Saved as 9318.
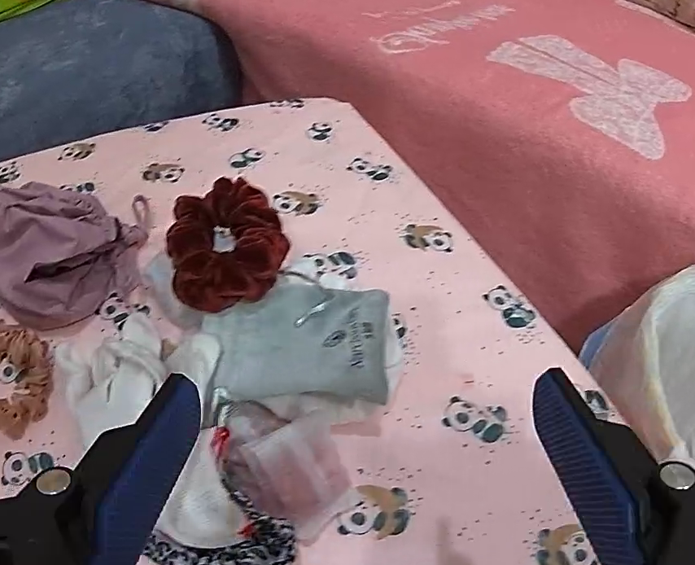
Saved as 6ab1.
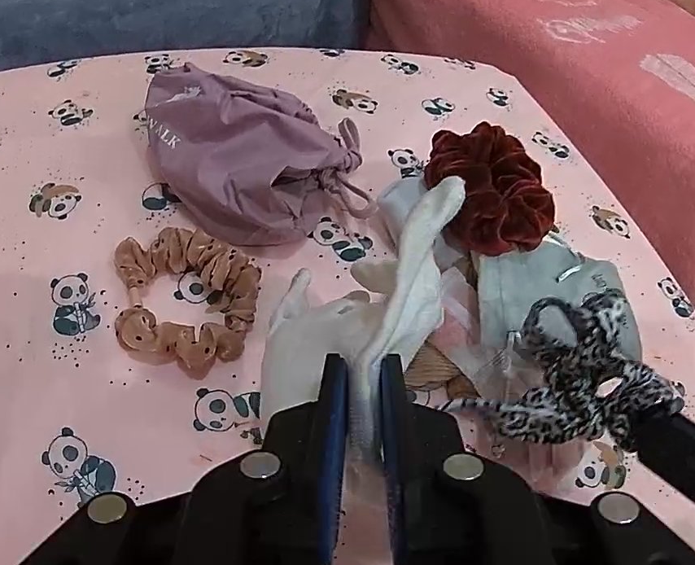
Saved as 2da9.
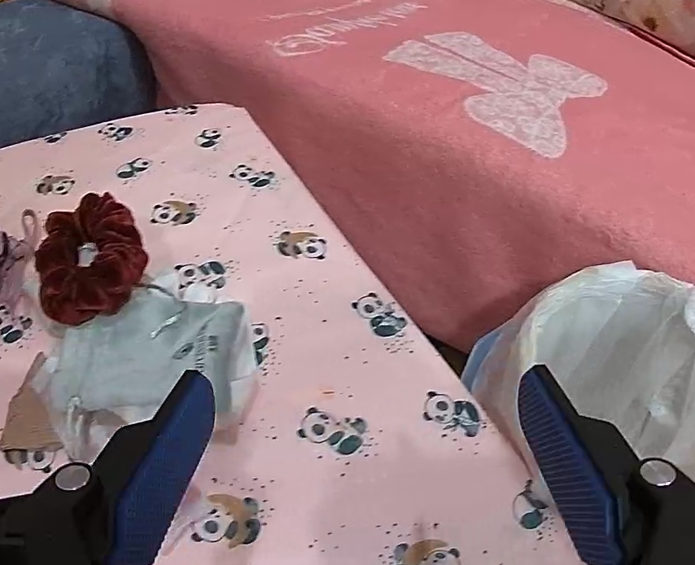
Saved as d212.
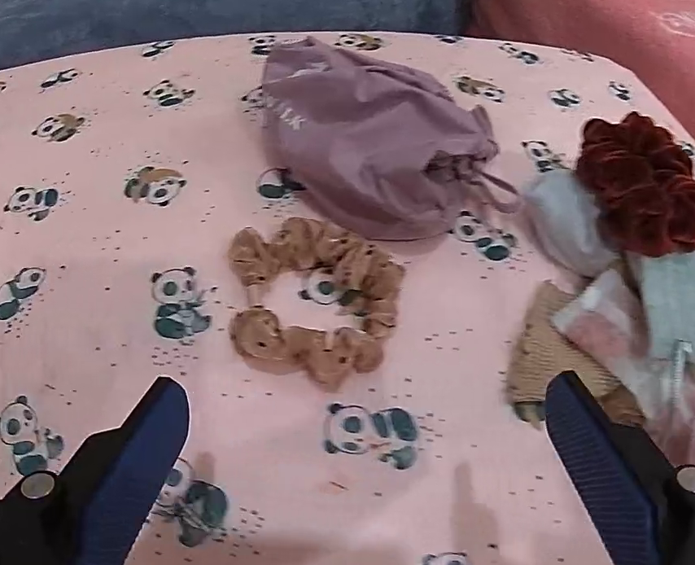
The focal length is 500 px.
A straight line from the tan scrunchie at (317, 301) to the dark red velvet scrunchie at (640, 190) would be 14.7 cm long.
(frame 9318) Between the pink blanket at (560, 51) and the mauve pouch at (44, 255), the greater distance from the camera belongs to the pink blanket.
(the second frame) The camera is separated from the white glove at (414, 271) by 13.7 cm.
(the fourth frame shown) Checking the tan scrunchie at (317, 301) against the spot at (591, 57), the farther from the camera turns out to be the spot at (591, 57).
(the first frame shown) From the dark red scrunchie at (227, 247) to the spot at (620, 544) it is 22.5 cm.
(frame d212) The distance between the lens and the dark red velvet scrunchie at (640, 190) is 18.4 cm.
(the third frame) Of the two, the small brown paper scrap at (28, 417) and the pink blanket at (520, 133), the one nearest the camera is the small brown paper scrap.
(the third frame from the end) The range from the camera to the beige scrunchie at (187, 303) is 23.4 cm.
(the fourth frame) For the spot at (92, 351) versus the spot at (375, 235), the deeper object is the spot at (375, 235).
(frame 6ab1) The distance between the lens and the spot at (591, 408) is 15.4 cm.
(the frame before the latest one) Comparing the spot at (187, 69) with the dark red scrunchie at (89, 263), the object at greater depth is the spot at (187, 69).
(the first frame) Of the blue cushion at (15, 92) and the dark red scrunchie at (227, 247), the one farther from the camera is the blue cushion.
